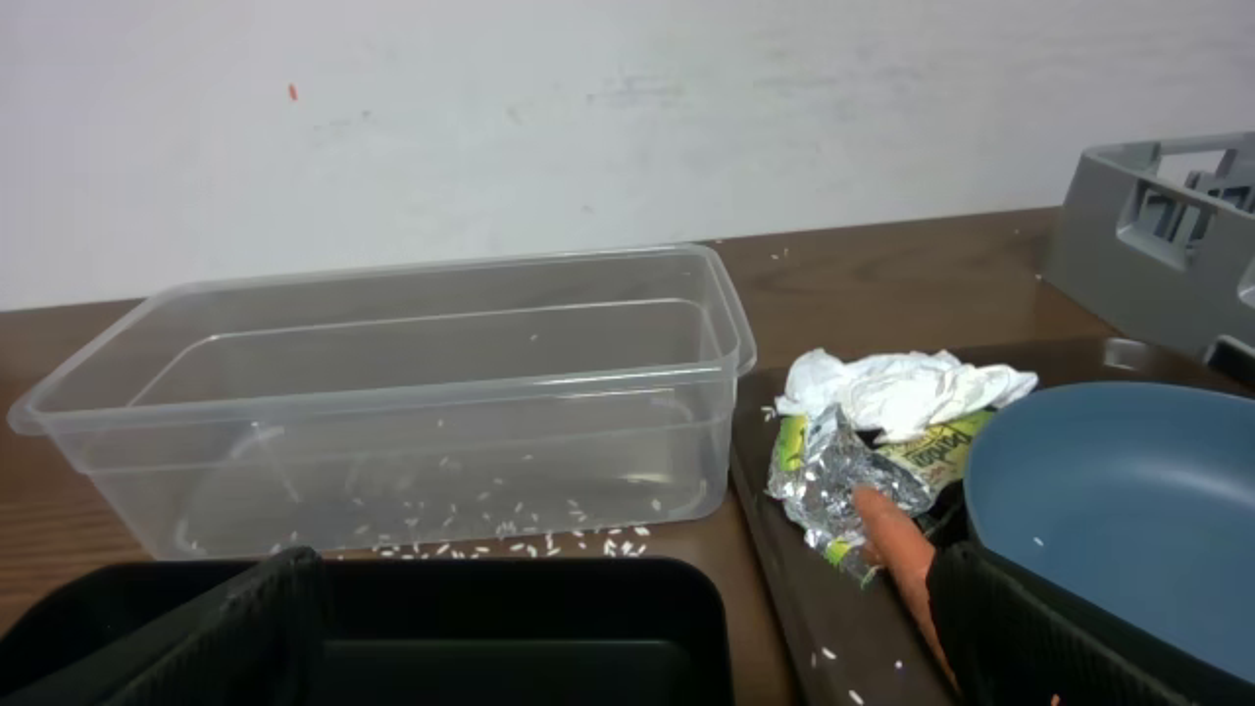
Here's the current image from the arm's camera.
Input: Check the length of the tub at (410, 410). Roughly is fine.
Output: Approximately 30 centimetres
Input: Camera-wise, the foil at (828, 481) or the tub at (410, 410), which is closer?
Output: The tub
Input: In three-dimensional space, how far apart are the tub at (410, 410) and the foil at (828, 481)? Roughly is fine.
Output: Approximately 19 centimetres
